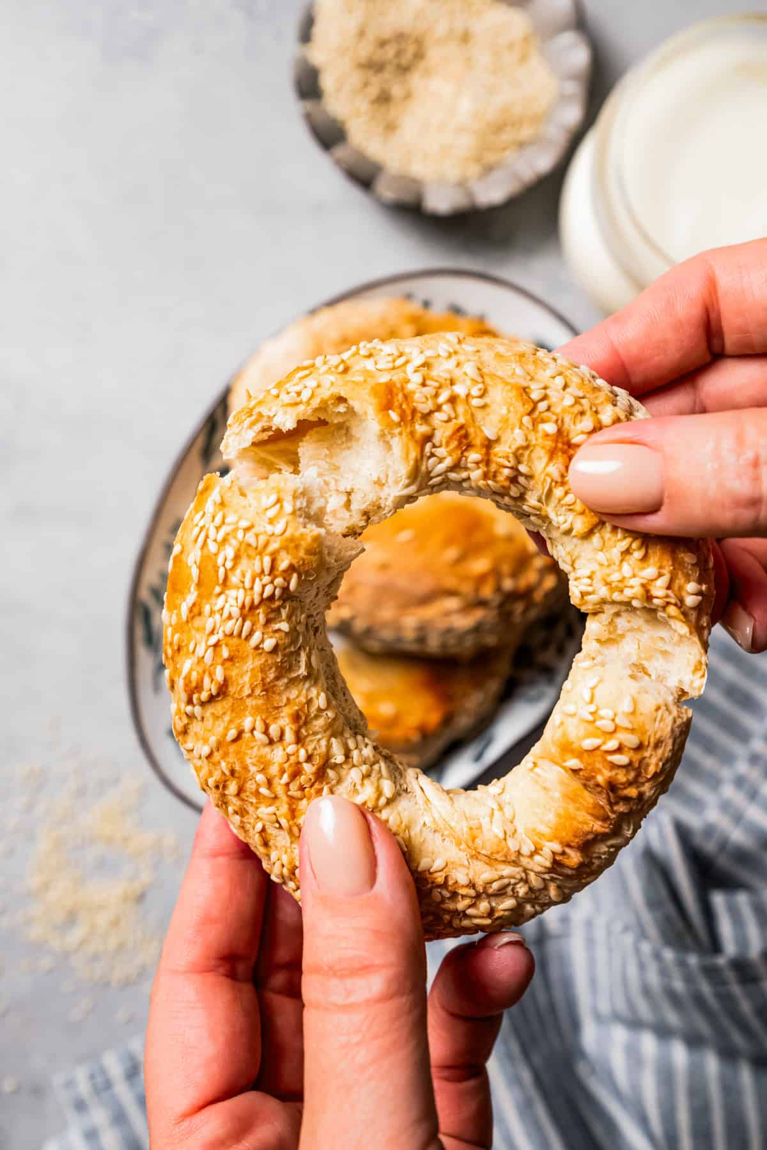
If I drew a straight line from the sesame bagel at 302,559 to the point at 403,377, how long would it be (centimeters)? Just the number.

3.5

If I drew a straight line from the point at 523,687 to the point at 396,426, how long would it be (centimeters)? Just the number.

13.5

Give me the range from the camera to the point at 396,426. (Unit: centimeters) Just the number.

24.0

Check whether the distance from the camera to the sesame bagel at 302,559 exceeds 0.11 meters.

yes

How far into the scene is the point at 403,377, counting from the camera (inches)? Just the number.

9.6

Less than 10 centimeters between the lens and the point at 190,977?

no

